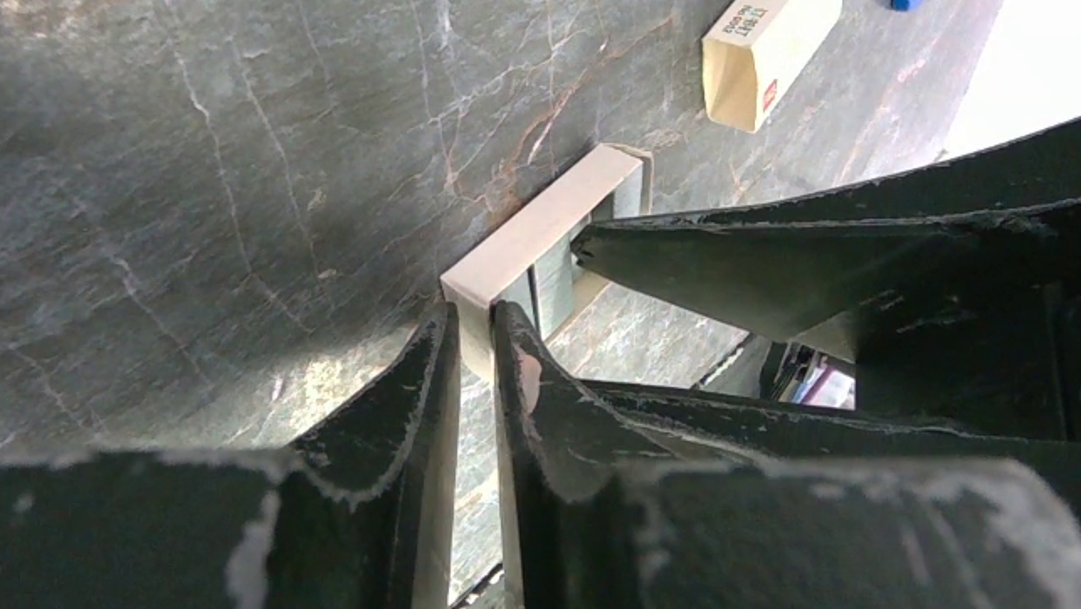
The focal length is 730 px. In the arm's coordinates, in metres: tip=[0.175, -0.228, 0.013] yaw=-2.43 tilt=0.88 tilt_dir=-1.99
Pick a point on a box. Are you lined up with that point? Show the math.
Box: at (762, 41)
Spot straight below the gripper: (444, 301)
Offset right in the image ~ 0.102 m
Offset up in the image ~ 0.036 m
Image right, in the arm's axes = (cos(yaw), sin(yaw)) = (cos(-2.43), sin(-2.43)) = (-0.757, -0.653)
Image up, in the arm's axes = (-sin(yaw), cos(yaw)) = (0.653, -0.757)
Move = offset right * image right + offset up * image up = 0.102 * (-0.757, -0.653) + 0.036 * (0.653, -0.757) = (-0.054, -0.094) m
New position = tip + move = (0.175, -0.228) + (-0.054, -0.094) = (0.121, -0.322) m
Length of the move = sqrt((-0.054)**2 + (-0.094)**2) = 0.108 m
Lined up (within 0.02 m)? 0.108 >= 0.02, so no
